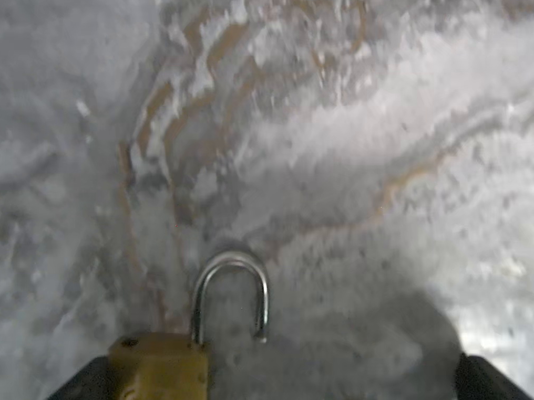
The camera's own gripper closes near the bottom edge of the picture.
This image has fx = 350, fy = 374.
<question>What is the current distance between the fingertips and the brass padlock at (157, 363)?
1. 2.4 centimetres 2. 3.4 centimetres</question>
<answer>2</answer>
